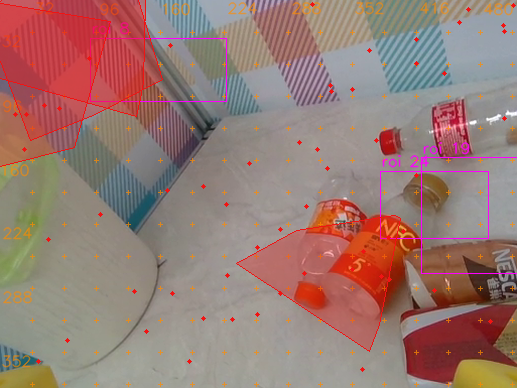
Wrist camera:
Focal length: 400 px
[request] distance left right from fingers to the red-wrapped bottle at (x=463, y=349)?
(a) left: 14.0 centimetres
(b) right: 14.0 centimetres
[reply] b
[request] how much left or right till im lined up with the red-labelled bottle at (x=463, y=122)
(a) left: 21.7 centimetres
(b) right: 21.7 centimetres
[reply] b
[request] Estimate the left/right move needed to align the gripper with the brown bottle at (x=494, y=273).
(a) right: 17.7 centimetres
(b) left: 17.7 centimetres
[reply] a
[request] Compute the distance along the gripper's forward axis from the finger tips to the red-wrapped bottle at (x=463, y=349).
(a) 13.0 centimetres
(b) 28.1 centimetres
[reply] a
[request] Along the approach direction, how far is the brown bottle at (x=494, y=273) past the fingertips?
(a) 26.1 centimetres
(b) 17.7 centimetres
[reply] b
